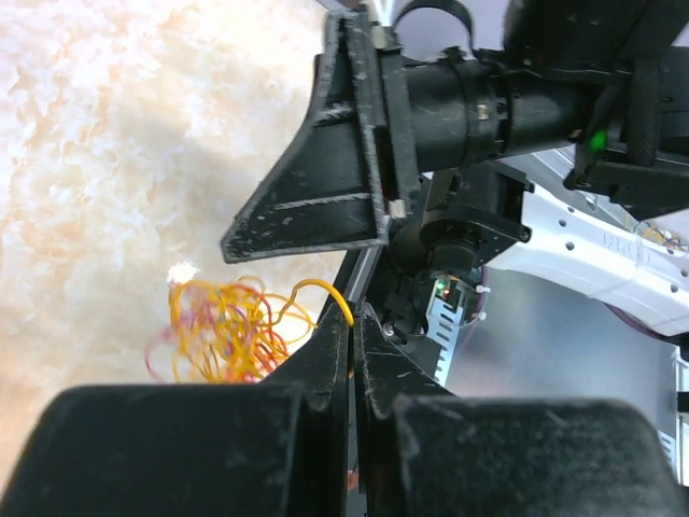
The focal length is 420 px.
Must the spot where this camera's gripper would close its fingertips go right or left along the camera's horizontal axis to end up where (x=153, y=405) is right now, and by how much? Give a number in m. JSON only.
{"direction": "left", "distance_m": 0.017}

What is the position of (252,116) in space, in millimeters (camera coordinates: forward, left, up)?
(415, 97, 141)

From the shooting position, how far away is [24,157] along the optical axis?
0.315m

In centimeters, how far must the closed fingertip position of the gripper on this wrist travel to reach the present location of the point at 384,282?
27.1

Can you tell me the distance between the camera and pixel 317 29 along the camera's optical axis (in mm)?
488

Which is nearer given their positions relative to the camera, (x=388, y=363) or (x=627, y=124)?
(x=388, y=363)

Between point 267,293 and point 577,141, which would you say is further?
point 267,293

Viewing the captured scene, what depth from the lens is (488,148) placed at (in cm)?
22.5

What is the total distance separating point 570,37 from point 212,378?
1.050ft

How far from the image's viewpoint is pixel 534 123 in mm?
217

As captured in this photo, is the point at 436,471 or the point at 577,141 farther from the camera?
the point at 577,141

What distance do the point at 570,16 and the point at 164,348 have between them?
1.070 feet

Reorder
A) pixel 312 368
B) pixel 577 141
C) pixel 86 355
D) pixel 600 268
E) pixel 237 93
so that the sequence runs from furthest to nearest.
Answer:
pixel 237 93, pixel 600 268, pixel 86 355, pixel 577 141, pixel 312 368

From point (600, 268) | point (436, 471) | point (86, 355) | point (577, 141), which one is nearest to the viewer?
point (436, 471)

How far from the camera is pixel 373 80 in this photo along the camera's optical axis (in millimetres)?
177

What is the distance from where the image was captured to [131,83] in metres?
0.369

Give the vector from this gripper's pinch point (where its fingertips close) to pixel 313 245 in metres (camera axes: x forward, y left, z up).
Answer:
(0.053, 0.018, 0.026)

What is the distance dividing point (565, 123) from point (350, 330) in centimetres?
18.1

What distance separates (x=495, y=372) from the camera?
18.02 inches

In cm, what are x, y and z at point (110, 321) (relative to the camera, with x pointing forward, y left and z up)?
(31.1, 17.9, -4.6)

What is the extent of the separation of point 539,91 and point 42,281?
344mm

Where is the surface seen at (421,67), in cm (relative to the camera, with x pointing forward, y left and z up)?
(22.1, -3.8, 10.1)

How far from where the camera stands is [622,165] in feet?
0.685

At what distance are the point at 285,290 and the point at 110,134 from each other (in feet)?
0.648

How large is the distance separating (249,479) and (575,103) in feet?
0.799

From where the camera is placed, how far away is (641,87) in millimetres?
193

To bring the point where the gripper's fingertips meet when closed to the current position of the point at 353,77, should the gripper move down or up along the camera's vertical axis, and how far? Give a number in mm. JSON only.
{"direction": "up", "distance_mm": 97}
